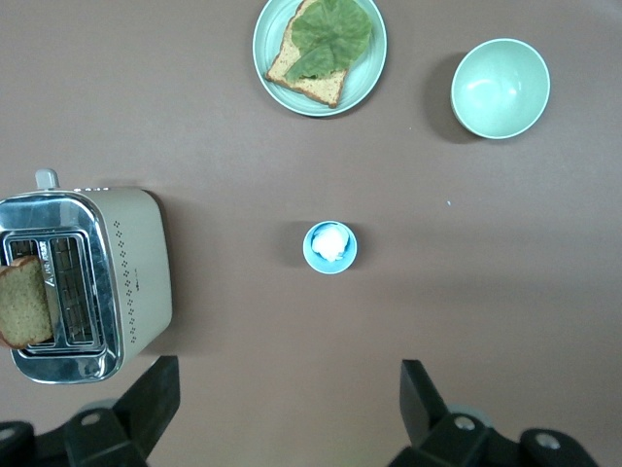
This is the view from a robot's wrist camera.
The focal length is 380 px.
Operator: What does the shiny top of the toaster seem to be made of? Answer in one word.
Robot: Metal
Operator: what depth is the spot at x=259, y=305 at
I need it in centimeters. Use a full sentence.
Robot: The distance from the camera to the spot at x=259, y=305 is 64.2 cm.
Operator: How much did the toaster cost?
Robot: The photo can't show what the toaster cost.
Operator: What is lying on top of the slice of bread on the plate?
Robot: A green leaf is lying on top of that slice of bread.
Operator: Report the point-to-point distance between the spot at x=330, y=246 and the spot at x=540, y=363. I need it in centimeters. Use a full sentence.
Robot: The straight-line distance between the spot at x=330, y=246 and the spot at x=540, y=363 is 41.1 cm.
